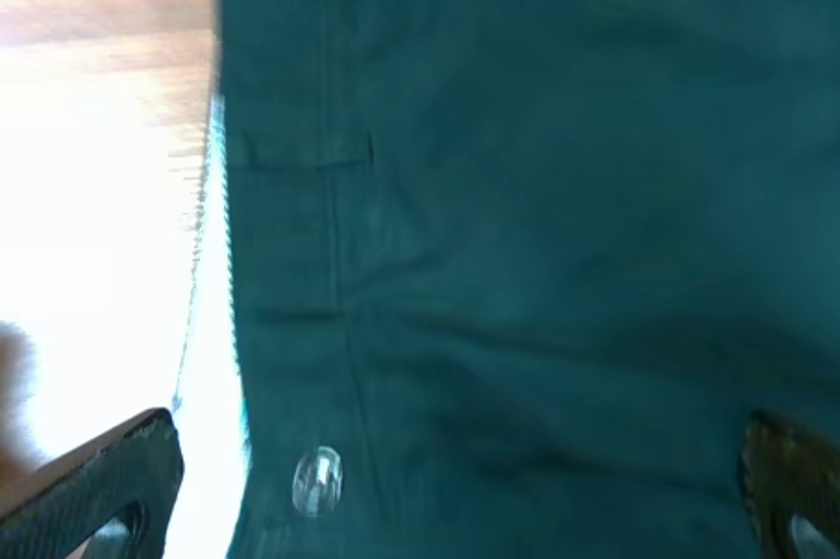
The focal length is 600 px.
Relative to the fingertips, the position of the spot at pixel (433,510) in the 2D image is lower.
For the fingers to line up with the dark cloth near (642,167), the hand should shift 2.8 inches right.
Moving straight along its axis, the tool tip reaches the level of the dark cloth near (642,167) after 6.2 inches.
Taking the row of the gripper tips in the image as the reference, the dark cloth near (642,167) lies above it.
